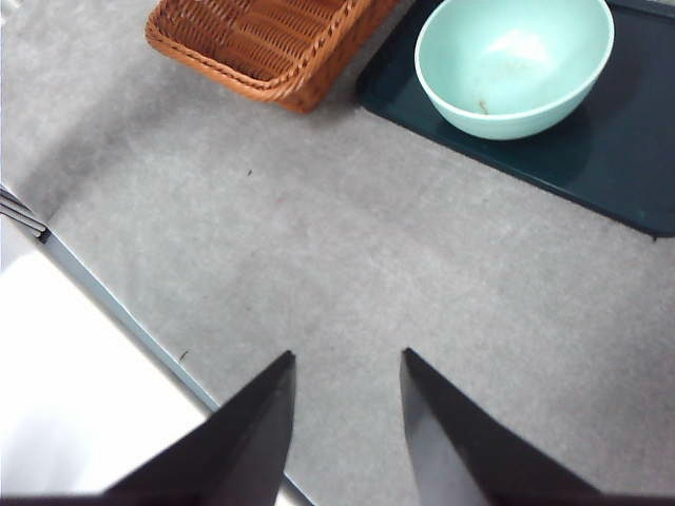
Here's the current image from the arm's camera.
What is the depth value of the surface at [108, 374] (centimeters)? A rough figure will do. About 38 centimeters
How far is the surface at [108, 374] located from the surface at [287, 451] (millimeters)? About 321 millimeters
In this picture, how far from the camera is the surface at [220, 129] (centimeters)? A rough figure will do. About 44 centimeters
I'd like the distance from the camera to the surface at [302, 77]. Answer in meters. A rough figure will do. About 0.34 meters
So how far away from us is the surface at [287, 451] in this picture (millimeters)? About 112 millimeters
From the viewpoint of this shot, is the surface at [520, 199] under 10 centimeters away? No
